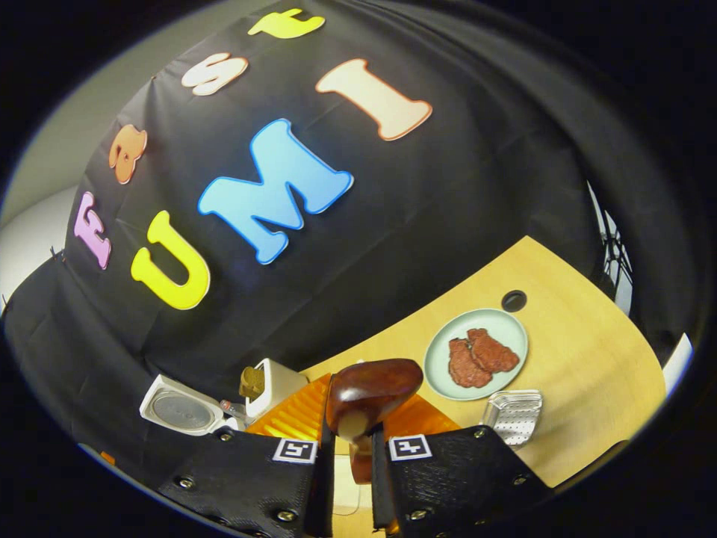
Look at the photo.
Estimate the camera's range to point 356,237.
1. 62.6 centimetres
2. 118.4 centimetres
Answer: 1
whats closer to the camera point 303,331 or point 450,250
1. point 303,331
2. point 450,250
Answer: 2
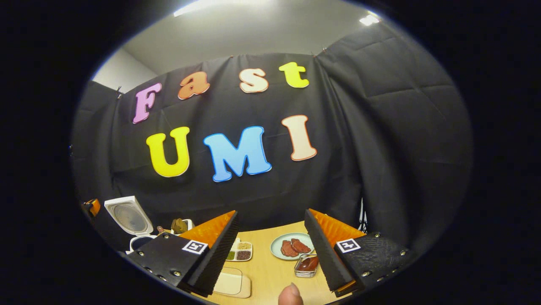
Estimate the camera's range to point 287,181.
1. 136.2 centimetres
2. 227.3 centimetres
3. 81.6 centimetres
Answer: 3
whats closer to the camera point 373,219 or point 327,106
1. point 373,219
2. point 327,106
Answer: 1
